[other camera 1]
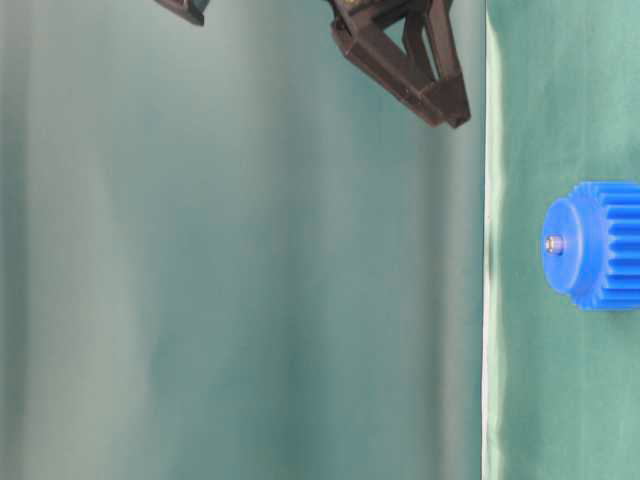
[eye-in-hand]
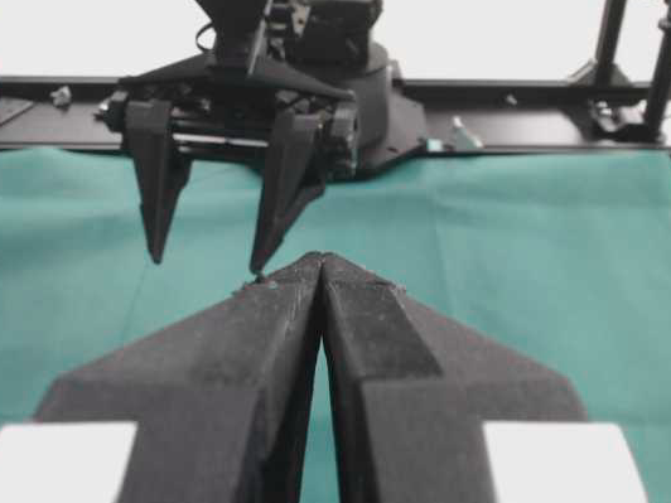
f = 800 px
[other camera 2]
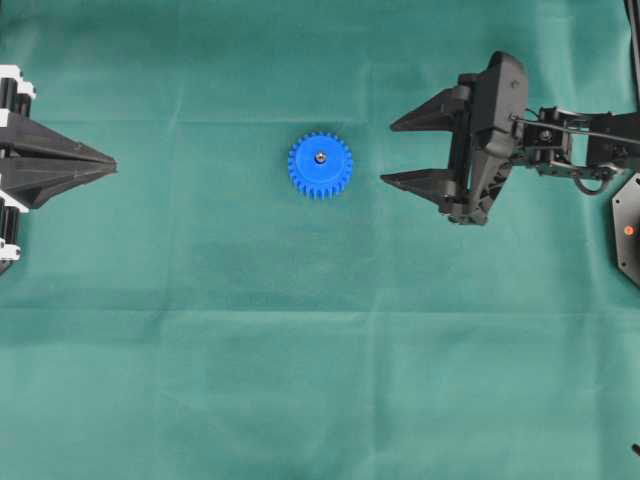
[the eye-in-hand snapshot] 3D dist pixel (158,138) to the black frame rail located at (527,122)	463 millimetres
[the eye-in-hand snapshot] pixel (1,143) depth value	666 millimetres
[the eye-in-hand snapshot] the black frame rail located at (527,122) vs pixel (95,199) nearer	pixel (95,199)
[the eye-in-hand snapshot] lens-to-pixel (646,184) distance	634 millimetres
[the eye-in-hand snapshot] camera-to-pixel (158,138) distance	366 millimetres
